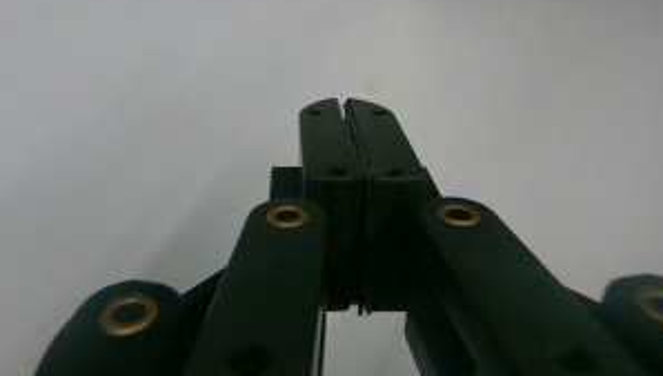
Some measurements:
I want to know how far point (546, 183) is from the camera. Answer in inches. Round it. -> 7 in.
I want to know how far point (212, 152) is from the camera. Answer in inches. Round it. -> 6 in.
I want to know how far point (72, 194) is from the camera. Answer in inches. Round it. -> 6 in.
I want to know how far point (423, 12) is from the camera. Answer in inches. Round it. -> 8 in.
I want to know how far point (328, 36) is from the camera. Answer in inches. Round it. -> 8 in.
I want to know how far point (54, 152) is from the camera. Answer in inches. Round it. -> 6 in.
